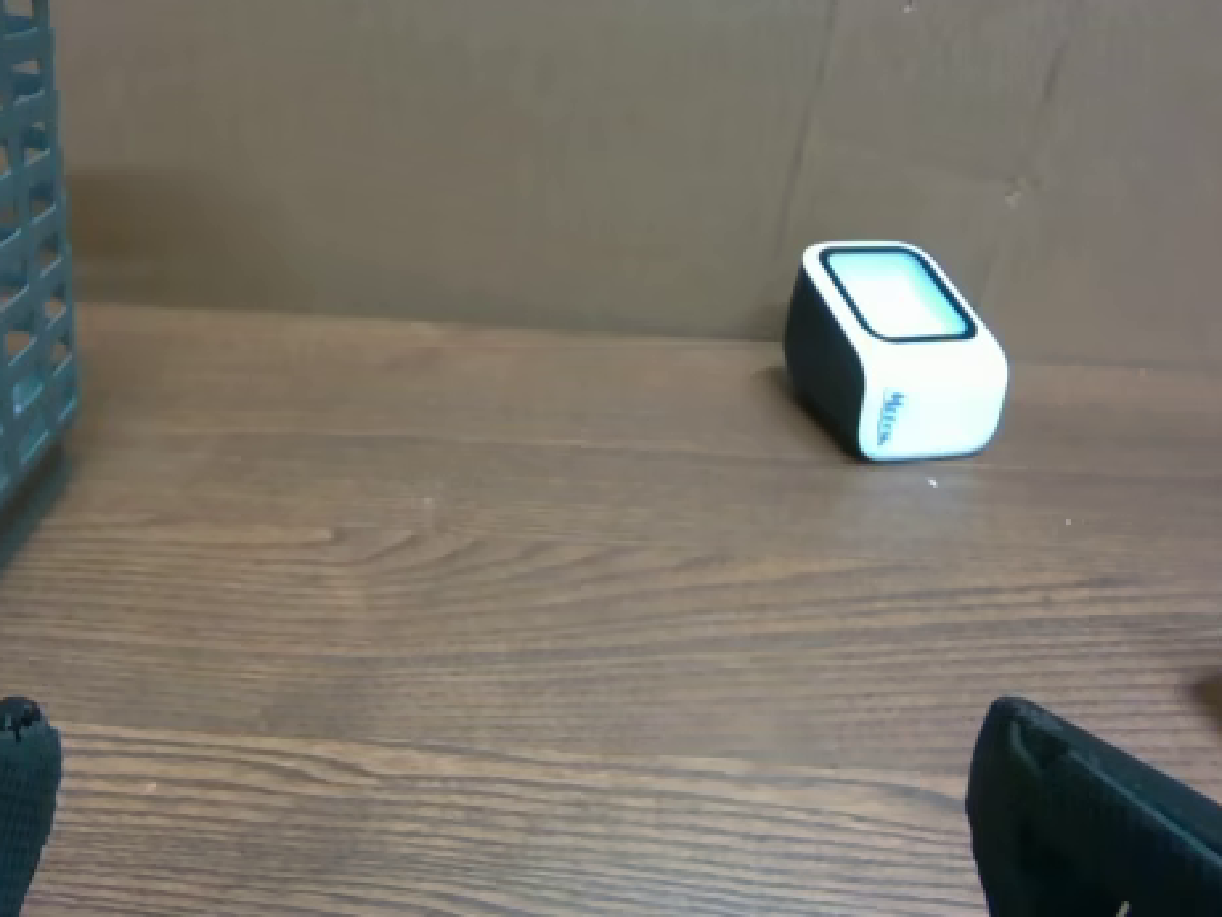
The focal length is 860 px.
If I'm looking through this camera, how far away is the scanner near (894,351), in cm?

46.1cm

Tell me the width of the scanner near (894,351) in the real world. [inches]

4.8in

